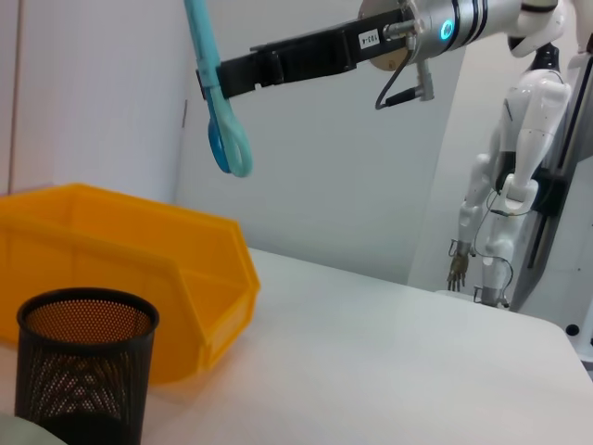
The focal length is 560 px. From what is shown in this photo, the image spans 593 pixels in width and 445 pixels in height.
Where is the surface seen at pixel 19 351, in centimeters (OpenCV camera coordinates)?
(-15.9, 7.5, 33.5)

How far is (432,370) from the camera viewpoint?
59.1 centimetres

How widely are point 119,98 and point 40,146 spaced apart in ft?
0.493

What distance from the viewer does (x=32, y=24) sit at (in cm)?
49.8

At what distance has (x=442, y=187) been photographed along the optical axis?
2770 millimetres

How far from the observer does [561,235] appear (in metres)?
1.991

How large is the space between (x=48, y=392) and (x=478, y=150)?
8.551ft

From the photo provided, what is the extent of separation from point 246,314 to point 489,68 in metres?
2.394

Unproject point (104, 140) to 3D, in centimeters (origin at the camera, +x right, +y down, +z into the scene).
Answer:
(-21.7, -9.9, 66.4)

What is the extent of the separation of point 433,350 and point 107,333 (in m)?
0.383

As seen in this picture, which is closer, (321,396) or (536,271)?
(321,396)

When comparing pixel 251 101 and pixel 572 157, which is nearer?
pixel 251 101

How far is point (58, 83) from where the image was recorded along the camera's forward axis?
554 millimetres

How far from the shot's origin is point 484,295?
1.918 meters

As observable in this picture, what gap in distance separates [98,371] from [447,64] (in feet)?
2.149

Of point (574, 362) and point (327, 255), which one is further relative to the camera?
point (327, 255)

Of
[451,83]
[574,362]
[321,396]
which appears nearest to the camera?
[321,396]

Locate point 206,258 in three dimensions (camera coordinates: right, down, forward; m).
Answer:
(-0.083, 0.033, 0.559)

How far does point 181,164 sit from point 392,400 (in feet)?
1.758

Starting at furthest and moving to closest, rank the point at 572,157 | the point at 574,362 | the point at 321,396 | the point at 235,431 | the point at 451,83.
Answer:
1. the point at 572,157
2. the point at 451,83
3. the point at 574,362
4. the point at 321,396
5. the point at 235,431

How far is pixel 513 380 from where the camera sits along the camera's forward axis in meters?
0.603

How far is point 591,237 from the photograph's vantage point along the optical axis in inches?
77.36

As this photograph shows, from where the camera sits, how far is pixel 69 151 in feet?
1.960
